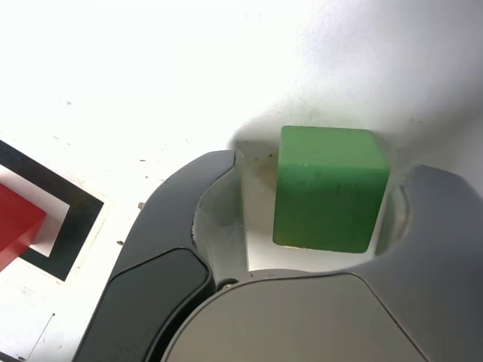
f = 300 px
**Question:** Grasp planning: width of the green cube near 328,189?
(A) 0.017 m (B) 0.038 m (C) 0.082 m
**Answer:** (B) 0.038 m

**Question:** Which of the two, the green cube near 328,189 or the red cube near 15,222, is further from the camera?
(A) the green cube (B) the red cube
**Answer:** (B) the red cube

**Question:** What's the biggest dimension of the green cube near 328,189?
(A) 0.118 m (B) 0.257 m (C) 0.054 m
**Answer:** (C) 0.054 m

